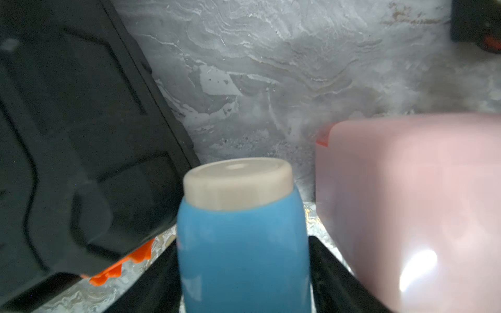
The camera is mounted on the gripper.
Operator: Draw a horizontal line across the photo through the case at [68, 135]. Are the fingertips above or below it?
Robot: Below.
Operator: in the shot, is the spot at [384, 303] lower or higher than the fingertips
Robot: Lower.
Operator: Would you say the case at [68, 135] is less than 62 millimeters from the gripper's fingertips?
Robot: No.
